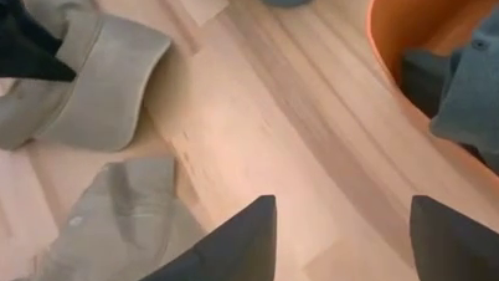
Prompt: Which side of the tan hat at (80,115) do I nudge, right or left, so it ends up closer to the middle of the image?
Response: left

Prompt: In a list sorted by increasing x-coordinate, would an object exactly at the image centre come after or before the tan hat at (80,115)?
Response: after

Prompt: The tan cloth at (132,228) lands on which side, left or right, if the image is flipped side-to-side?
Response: right

